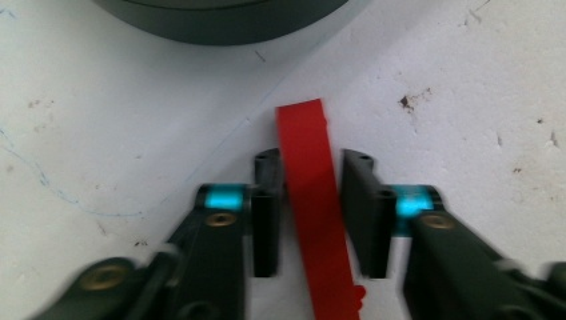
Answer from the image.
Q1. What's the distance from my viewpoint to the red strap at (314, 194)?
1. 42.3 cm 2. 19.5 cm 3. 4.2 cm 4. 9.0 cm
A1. 4

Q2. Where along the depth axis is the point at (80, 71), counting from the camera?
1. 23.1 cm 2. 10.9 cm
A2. 2

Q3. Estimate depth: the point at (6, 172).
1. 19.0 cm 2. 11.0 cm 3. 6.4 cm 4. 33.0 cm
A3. 2

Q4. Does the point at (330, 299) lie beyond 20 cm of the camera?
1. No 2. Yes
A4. 1

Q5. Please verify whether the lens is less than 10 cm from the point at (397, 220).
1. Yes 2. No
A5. 1

